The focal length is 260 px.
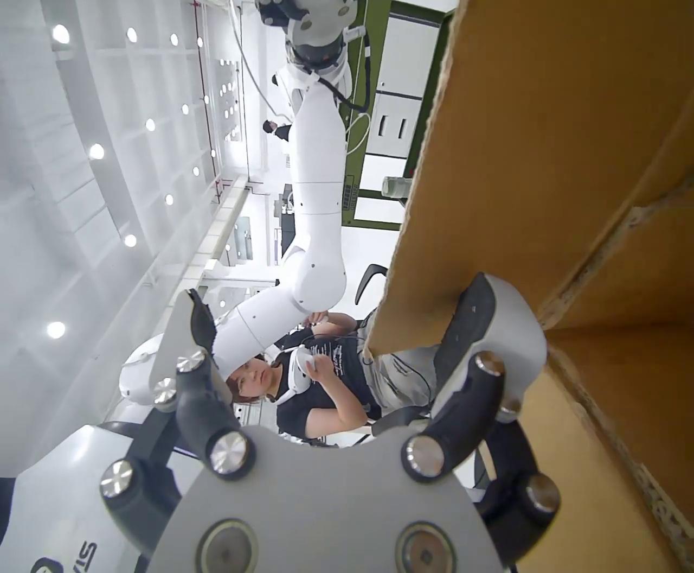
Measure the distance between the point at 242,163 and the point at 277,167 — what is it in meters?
0.936

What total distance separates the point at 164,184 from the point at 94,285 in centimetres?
251.0

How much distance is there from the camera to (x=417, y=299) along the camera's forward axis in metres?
0.122

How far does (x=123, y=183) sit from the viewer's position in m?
4.225

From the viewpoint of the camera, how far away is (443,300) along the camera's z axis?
0.125 metres

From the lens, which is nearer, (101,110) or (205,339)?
(205,339)

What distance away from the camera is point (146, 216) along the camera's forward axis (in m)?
4.797

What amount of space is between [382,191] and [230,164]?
6.854 metres

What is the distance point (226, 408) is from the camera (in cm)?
7.1

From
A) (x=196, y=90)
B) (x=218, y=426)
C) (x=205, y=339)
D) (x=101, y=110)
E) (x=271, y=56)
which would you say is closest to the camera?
(x=218, y=426)

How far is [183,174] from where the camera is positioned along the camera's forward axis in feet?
18.421

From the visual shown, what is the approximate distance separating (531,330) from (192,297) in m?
0.128

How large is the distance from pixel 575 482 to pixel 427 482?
0.498 ft

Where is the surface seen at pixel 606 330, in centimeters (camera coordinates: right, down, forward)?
(18.0, 3.6, 15.7)

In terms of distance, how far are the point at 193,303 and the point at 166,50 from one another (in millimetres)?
7045

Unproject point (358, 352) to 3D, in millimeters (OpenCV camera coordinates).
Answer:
(71, 261, 891)

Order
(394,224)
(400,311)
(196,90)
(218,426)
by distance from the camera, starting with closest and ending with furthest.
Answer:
(218,426) → (400,311) → (394,224) → (196,90)

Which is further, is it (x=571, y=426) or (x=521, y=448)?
(x=571, y=426)

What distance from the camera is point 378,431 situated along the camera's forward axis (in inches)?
30.73

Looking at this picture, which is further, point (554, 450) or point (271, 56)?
point (271, 56)

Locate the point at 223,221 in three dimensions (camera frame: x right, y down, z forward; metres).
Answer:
(-2.794, -1.352, 6.300)

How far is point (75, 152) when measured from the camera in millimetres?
3299

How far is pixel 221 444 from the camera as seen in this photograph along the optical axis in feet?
0.179
